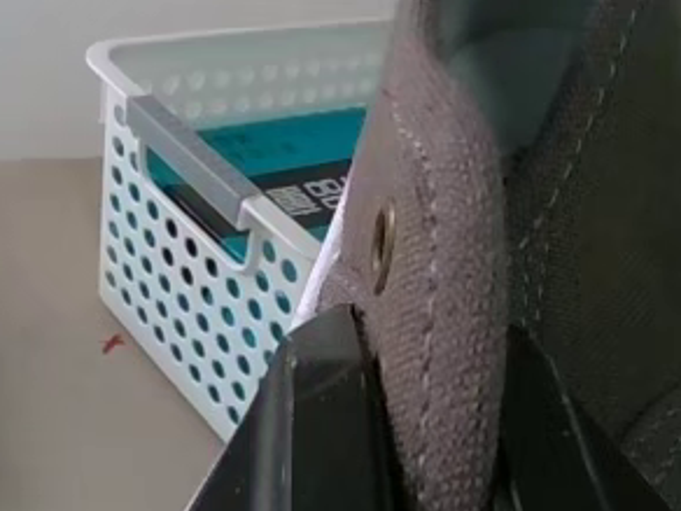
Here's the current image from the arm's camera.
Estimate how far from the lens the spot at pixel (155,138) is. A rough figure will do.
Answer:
35cm
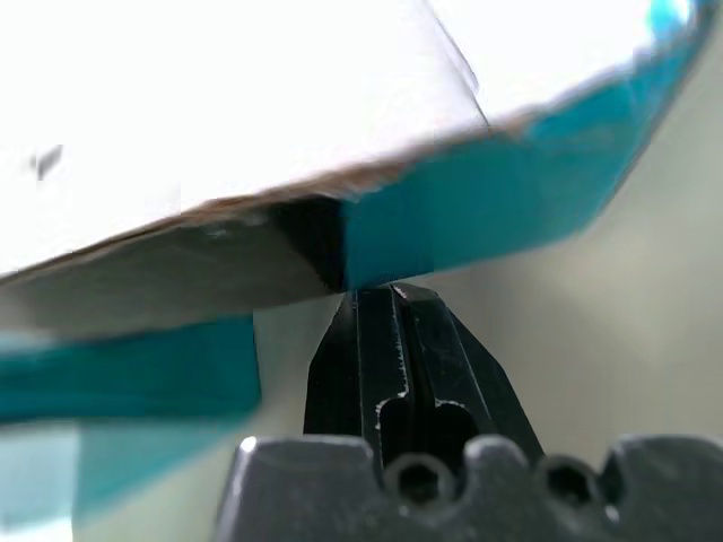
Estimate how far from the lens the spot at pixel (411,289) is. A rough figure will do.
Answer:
8cm
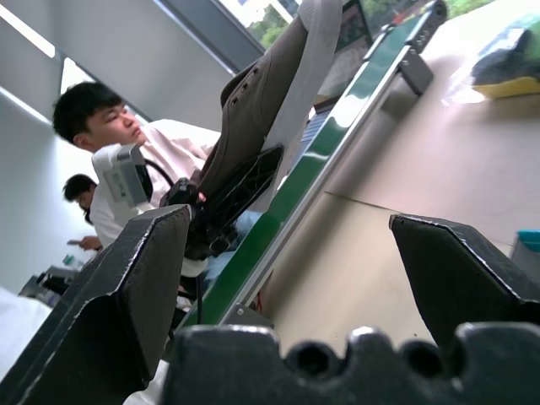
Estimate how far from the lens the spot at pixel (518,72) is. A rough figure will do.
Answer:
35cm
